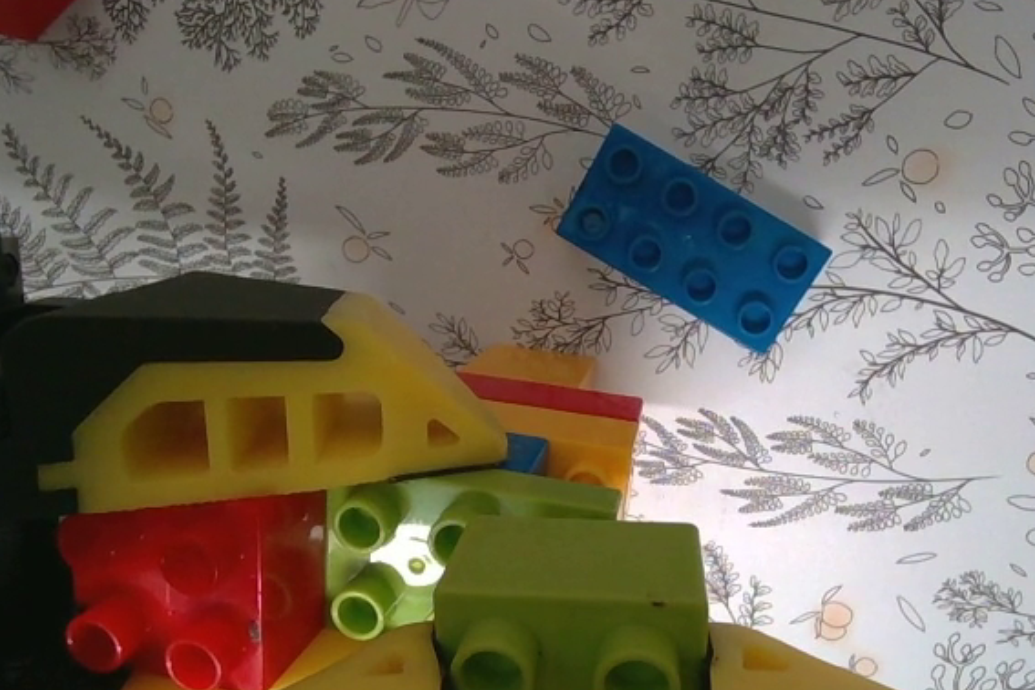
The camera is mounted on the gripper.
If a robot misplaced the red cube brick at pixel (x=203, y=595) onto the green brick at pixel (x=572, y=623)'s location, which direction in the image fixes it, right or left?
left
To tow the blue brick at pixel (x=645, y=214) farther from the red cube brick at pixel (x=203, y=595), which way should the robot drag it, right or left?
right
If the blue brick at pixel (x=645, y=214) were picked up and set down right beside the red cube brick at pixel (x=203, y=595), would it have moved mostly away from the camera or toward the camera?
toward the camera
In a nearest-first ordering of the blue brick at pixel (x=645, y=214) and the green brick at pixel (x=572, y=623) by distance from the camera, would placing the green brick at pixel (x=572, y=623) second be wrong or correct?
wrong
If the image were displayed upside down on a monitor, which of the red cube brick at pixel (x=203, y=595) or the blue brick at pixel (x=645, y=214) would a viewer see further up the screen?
the red cube brick
